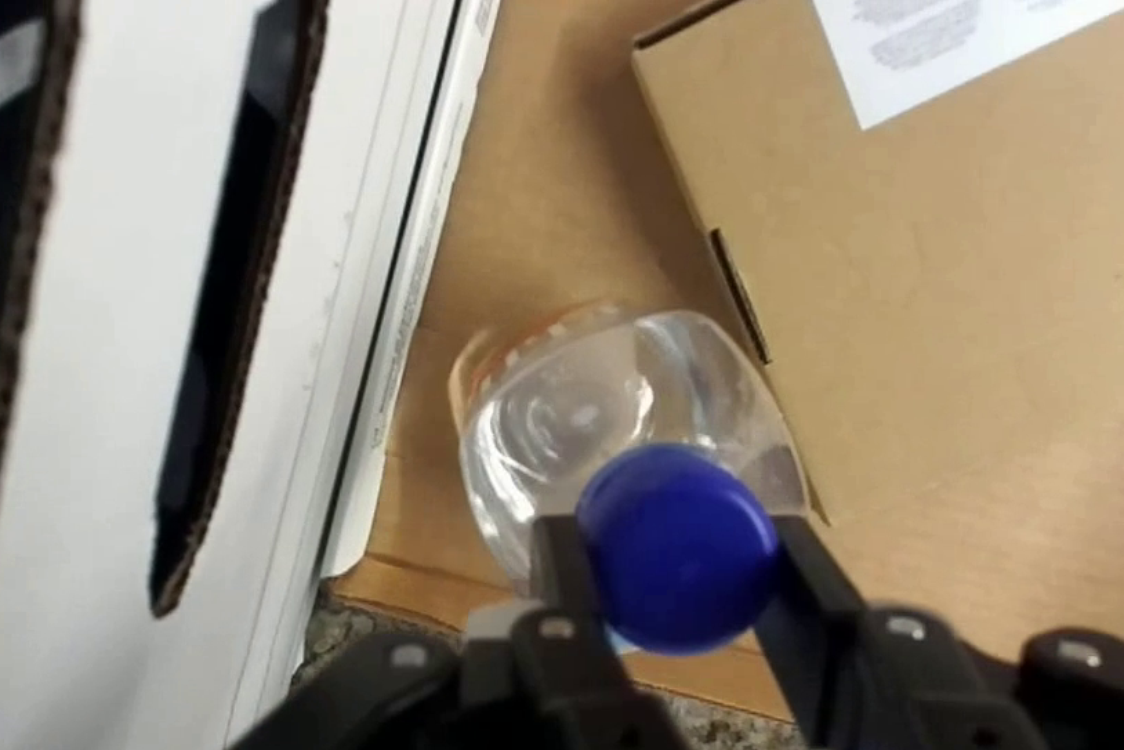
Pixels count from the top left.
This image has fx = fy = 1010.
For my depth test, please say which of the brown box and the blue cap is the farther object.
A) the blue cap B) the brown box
B
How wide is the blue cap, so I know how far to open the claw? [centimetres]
2.7 centimeters
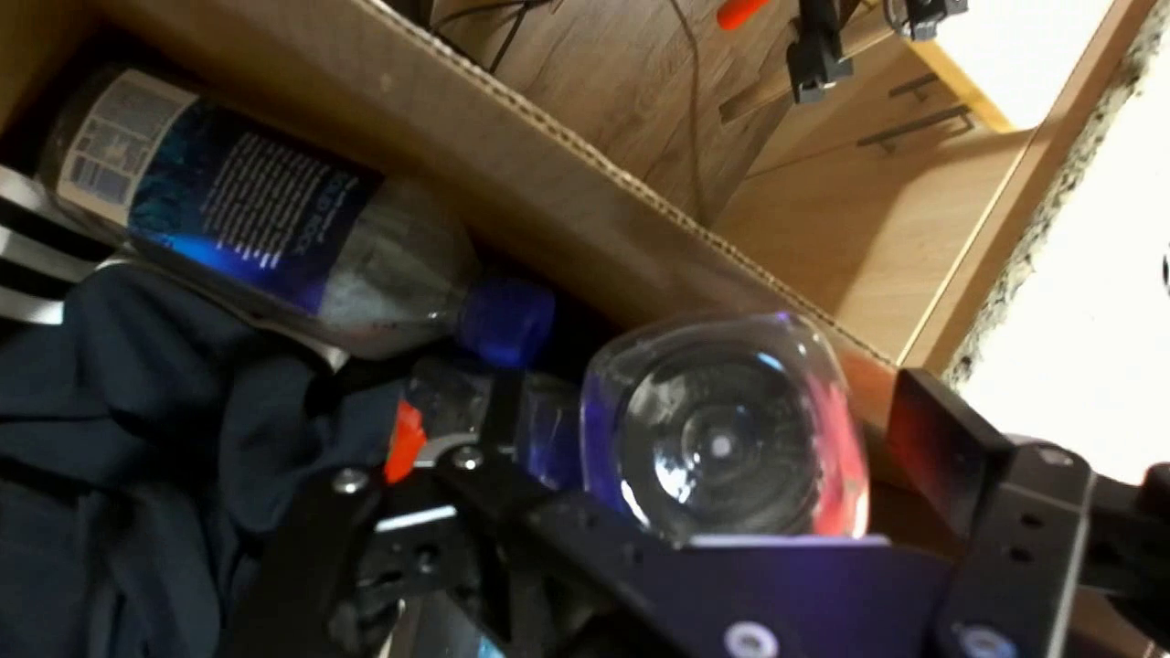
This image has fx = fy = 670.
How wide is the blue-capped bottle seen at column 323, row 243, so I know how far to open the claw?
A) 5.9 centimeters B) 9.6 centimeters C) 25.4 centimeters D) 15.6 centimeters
A
